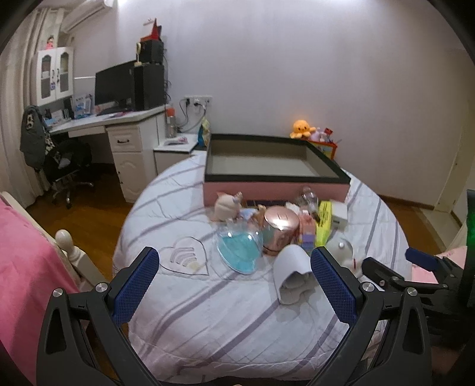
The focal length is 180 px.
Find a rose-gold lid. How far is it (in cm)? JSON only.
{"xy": [279, 217], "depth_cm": 22.1}
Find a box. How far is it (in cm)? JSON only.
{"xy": [264, 168], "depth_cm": 43.5}
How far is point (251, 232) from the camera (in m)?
0.246
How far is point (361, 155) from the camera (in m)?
1.457
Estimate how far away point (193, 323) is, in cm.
14.7
